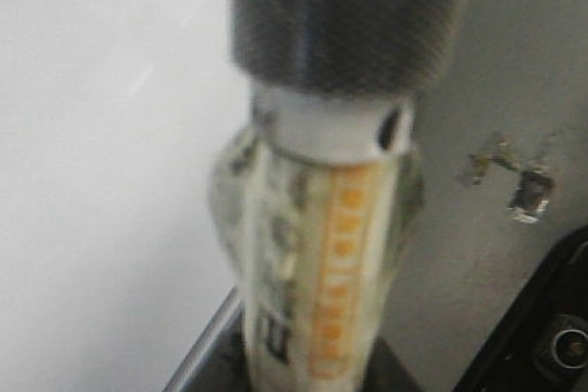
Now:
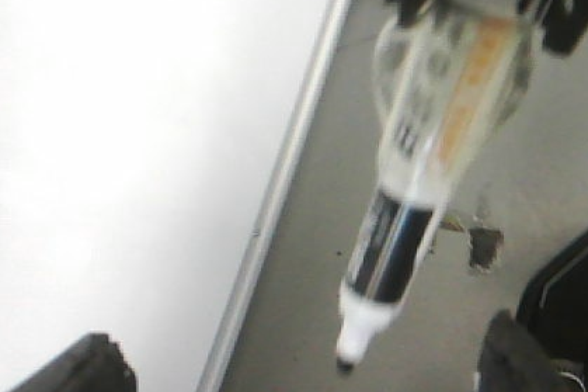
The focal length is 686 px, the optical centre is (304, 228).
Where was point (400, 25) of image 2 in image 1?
moved
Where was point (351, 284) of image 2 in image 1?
moved
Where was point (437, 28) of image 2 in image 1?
moved
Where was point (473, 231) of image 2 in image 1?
[527, 173]
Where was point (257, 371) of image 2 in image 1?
hidden
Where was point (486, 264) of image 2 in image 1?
[527, 209]
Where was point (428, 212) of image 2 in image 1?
moved
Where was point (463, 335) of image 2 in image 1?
[482, 271]
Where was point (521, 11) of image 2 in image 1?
on the gripper
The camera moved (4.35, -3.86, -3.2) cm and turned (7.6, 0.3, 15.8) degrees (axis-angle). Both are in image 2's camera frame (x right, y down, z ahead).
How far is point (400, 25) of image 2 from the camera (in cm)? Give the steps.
In image 1: it moved, so can't triangulate
Estimated depth ≈ 11.5 cm
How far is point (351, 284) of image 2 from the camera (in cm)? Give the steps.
In image 1: it moved, so can't triangulate
Estimated depth ≈ 15.2 cm
